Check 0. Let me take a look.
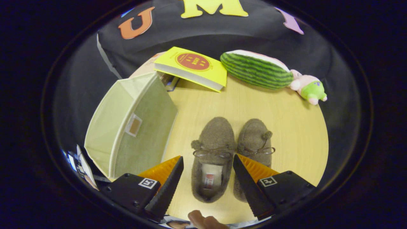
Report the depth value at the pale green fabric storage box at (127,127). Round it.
0.13 m
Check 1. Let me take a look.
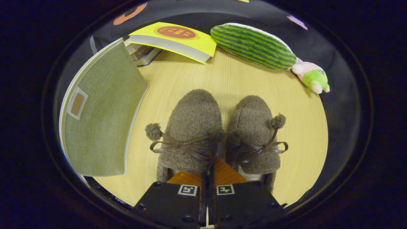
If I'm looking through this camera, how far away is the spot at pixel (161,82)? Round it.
0.22 m
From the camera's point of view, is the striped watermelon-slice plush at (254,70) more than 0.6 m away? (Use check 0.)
Nope
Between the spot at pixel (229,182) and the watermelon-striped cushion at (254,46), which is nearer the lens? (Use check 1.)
The spot at pixel (229,182)
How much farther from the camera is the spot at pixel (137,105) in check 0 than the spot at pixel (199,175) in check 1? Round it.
0.06 m
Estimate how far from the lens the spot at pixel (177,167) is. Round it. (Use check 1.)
0.10 m
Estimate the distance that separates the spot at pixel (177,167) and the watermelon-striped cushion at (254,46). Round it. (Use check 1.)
0.33 m
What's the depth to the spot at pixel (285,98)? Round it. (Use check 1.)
0.23 m
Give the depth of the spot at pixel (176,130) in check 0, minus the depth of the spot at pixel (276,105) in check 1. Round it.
0.08 m
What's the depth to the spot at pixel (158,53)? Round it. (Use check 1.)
0.27 m
